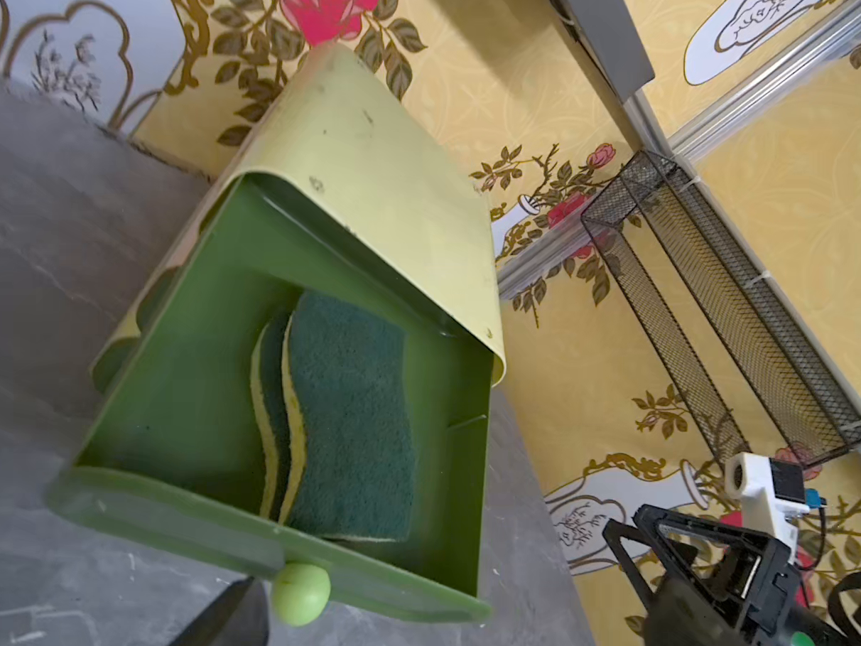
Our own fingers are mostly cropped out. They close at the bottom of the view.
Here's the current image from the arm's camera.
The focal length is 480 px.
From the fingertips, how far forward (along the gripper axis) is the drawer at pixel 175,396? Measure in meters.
about 0.118 m
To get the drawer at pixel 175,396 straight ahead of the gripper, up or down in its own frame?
down
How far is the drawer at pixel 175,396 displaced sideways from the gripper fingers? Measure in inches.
left: 4.9 in
